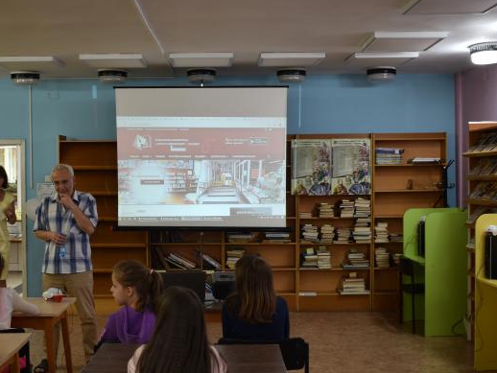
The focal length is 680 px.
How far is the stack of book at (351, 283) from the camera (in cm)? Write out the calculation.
Edge pixels: (338, 290), (368, 290)
Actual span: about 34.9 cm
Span in pixels = 368 - 338 = 30 px
Distance from the camera = focal length * actual span / span in pixels = 680 * 34.9 / 30 = 791.1 cm
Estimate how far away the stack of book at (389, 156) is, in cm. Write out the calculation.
Edge pixels: (374, 156), (402, 157)
Actual span: about 33.0 cm
Span in pixels = sqrt((402 - 374)^2 + (157 - 156)^2) = 28 px
Distance from the camera = focal length * actual span / span in pixels = 680 * 33.0 / 28 = 801.4 cm
